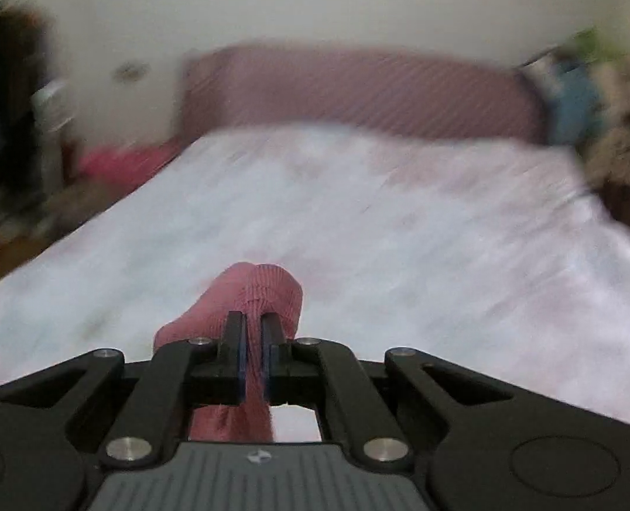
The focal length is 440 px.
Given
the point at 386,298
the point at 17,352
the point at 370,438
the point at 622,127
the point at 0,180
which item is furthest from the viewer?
the point at 0,180

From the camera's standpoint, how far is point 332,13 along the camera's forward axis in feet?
6.62

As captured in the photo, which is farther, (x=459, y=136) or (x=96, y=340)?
(x=459, y=136)

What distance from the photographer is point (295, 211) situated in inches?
52.66

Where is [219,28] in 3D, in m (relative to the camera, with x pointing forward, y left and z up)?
(2.103, 0.497, 1.244)

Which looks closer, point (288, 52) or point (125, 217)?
point (125, 217)

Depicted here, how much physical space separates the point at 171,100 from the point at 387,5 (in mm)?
1323

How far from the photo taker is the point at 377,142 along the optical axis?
1.78 meters

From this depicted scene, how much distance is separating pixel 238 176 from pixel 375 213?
537mm

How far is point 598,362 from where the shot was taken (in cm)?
70.4

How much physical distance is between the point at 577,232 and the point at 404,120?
975mm

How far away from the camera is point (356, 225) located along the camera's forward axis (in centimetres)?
127.3

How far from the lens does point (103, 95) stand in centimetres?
228.3

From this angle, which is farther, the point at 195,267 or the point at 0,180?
the point at 0,180

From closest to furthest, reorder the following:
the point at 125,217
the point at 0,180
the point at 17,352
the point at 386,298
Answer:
1. the point at 17,352
2. the point at 386,298
3. the point at 125,217
4. the point at 0,180

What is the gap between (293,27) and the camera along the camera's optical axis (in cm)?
206.7

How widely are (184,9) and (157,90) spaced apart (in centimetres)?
51.0

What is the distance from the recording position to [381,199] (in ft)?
4.87

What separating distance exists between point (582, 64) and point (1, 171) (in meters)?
3.08

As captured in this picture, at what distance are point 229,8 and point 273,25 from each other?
0.894 ft

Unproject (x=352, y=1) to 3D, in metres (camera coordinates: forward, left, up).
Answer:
(1.977, -0.230, 1.307)

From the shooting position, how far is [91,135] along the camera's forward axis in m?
2.37

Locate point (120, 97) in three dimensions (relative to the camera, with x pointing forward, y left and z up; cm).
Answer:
(228.6, 115.3, 94.4)
